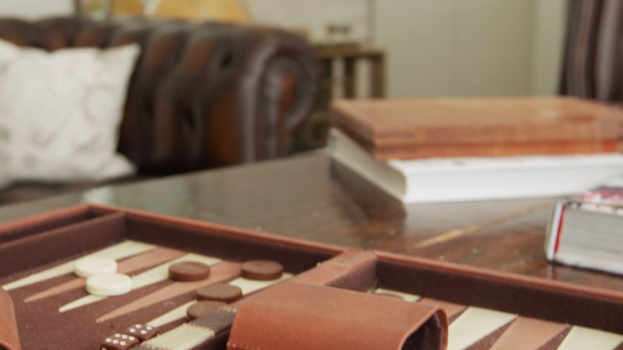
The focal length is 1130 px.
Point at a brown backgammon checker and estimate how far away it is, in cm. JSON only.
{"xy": [220, 293], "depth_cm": 68.7}
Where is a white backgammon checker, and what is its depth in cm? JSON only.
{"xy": [108, 285], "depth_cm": 71.1}
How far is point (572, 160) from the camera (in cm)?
97.8
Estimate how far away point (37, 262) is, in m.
0.765
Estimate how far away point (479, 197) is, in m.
0.980
